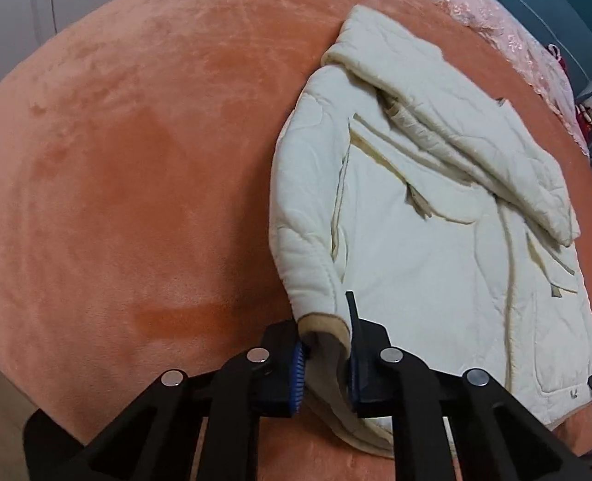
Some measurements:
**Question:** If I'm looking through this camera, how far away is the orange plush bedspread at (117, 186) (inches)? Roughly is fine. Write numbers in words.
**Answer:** Six inches

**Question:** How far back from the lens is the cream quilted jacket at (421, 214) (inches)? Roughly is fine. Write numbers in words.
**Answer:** Eight inches

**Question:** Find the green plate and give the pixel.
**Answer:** No green plate in view

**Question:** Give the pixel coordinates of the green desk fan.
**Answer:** Not found

